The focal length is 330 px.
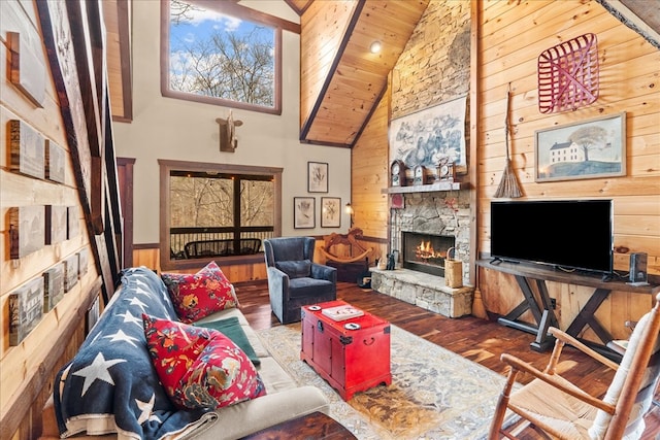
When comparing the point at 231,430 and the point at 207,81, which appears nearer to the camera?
the point at 231,430

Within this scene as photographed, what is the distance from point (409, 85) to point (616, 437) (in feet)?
16.4

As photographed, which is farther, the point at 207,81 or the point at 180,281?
the point at 207,81

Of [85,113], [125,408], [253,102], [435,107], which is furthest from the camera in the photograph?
[253,102]

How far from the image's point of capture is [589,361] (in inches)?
113

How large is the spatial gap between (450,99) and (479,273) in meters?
2.33

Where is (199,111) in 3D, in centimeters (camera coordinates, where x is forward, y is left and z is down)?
(535, 210, -174)

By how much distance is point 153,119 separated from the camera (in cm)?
501

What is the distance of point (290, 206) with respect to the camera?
6145 mm

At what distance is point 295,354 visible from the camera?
304 cm

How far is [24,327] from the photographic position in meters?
1.00

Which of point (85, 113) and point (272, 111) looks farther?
point (272, 111)

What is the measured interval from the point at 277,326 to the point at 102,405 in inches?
112

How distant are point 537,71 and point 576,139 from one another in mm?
857

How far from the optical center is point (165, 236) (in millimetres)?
5125

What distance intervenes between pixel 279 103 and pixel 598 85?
456 cm

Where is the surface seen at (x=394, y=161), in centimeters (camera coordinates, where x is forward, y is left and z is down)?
(546, -106, -96)

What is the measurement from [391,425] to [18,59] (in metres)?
2.43

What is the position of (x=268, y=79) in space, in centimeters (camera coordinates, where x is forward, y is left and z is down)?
(598, 110, -252)

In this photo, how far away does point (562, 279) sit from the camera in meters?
2.88

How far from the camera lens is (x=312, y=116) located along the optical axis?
589 cm

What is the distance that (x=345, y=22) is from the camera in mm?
4926

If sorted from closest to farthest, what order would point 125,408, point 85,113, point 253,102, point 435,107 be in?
point 125,408, point 85,113, point 435,107, point 253,102
